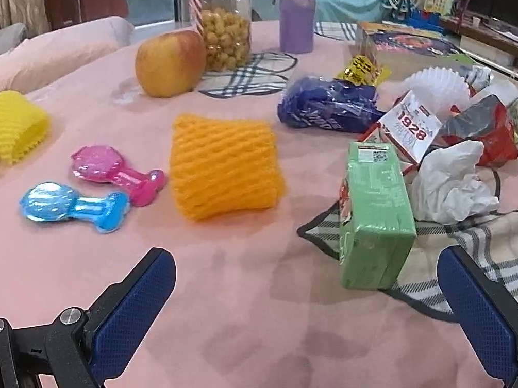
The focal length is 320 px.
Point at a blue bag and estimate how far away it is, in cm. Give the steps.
Location: (325, 108)
Edge pixels: (280, 100), (378, 109)
Apparent size = sqrt((378 - 280)**2 + (109 - 100)**2) = 98 px
Actual size ~ 9.4 cm
Distance from the camera = focal length * actual size / apparent size = 320 * 9.4 / 98 = 30.7 cm
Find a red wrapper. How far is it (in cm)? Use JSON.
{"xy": [490, 129], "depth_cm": 23.6}
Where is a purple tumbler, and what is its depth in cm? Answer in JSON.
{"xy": [297, 0], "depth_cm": 48.1}
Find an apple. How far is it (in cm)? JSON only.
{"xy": [170, 64], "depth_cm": 33.3}
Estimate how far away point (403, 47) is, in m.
0.453
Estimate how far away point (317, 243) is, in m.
0.191
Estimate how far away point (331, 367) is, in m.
0.126
